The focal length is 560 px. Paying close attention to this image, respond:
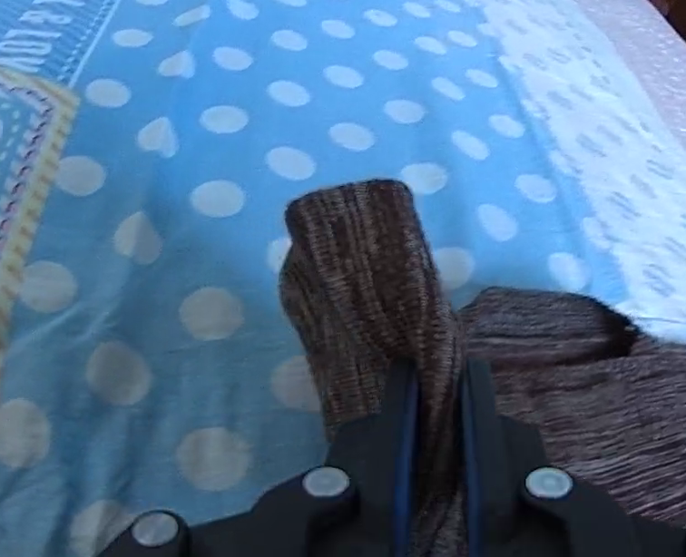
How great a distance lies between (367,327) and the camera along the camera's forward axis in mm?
134

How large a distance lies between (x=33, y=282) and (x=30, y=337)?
0.099 ft

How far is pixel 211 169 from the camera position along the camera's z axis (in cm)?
32.5

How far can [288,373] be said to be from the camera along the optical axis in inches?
10.23

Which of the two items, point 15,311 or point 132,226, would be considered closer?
point 15,311

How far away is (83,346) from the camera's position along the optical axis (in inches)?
9.21

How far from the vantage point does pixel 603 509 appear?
2.75 inches

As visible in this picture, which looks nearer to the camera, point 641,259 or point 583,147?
point 641,259

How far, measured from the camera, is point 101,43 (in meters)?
0.36

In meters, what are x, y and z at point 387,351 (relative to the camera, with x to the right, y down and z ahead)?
(0.010, 0.017, 0.131)

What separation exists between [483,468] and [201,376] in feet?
0.60

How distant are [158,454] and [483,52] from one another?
18.90 inches

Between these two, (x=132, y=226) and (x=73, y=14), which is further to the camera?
(x=73, y=14)

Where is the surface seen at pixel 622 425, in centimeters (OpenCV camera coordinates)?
(14.9, 8.4, 26.9)

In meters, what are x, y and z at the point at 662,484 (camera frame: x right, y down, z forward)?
(0.168, 0.117, 0.251)

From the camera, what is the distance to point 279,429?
0.24 meters

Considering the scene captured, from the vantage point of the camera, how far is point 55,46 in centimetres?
34.4

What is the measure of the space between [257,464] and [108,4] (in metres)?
0.38

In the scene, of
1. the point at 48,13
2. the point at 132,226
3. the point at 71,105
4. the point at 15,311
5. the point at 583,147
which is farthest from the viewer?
the point at 583,147

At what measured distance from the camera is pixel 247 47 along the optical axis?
41.1cm

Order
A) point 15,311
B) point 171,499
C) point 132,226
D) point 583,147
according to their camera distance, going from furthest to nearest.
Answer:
point 583,147 → point 132,226 → point 15,311 → point 171,499

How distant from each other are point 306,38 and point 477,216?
0.22 metres

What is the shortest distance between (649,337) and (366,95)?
0.27m
